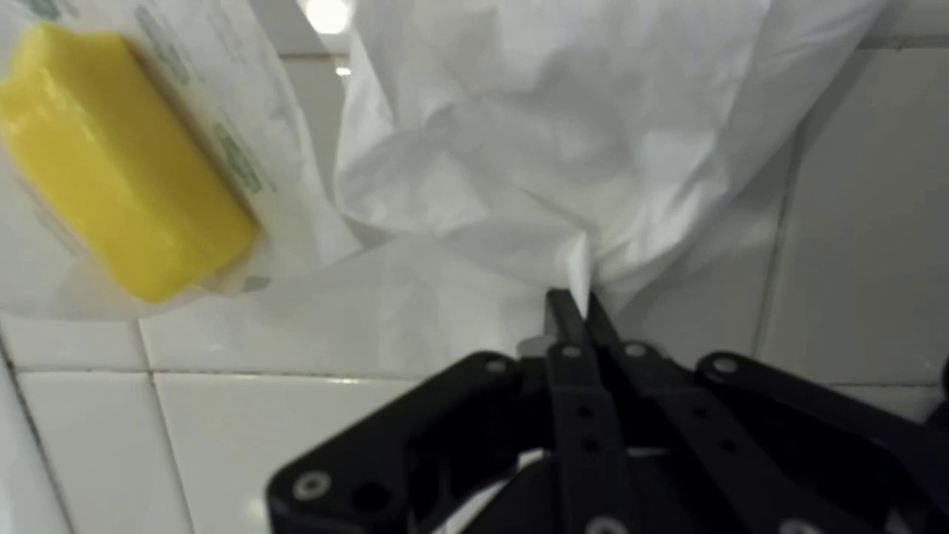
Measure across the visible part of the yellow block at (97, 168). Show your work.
Actual size: about 4.2 cm
Endpoints: (49, 204), (173, 114)
Apparent size = sqrt((173 - 49)^2 + (204 - 114)^2) = 153 px
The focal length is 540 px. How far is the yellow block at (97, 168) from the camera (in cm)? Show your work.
Depth = focal length * actual size / apparent size = 540 * 4.2 / 153 = 14.8 cm
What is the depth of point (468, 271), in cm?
18.6
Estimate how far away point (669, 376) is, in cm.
11.7
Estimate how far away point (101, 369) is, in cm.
21.2
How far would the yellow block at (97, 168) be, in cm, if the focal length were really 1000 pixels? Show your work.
Depth = focal length * actual size / apparent size = 1000 * 4.2 / 153 = 27.5 cm
